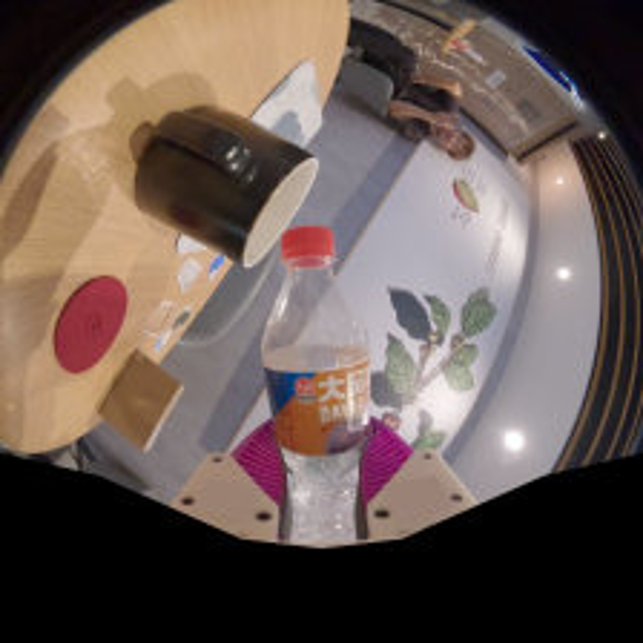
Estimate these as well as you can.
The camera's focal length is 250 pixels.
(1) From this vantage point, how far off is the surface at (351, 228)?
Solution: Roughly 126.6 centimetres.
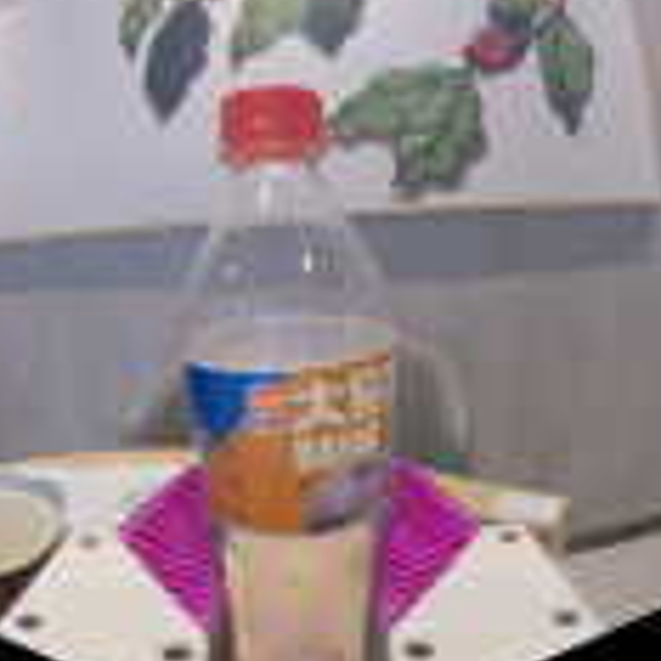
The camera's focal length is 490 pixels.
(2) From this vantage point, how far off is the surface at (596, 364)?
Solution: Roughly 120.3 centimetres.
